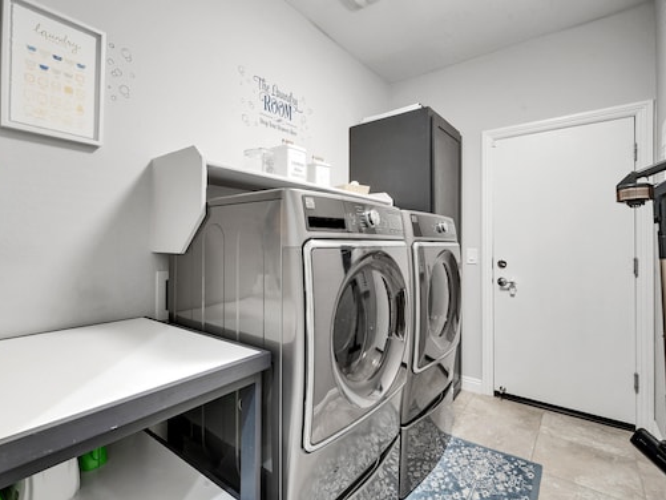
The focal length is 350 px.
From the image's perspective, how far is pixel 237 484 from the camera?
113 cm

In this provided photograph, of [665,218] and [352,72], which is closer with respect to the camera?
[665,218]

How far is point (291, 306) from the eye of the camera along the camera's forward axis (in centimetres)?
105

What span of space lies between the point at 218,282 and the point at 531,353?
267 cm

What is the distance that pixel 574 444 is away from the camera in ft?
7.83

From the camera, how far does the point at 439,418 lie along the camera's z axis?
2.09 m

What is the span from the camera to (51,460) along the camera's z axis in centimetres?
61

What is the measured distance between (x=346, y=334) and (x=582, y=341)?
7.43 feet

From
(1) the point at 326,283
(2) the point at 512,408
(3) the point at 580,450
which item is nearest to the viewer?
(1) the point at 326,283

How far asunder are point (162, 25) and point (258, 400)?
66.4 inches

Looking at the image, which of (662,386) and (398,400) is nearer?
(398,400)

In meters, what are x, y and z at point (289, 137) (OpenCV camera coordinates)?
(-0.31, -0.77, 2.36)

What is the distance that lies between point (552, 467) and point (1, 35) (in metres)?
3.20

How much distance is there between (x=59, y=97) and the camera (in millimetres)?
1210

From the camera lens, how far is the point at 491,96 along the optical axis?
10.1 feet

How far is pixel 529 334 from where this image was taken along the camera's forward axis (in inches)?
116

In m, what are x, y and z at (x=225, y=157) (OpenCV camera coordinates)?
(-0.61, -0.52, 1.90)

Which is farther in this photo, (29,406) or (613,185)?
(613,185)

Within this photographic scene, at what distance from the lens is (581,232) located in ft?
9.06

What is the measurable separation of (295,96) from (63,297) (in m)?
1.85

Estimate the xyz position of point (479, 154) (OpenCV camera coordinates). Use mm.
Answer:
(1242, -827, 3130)

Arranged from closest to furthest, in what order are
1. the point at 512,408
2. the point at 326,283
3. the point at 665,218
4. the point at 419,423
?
the point at 326,283 → the point at 665,218 → the point at 419,423 → the point at 512,408

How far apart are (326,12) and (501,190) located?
1951 millimetres
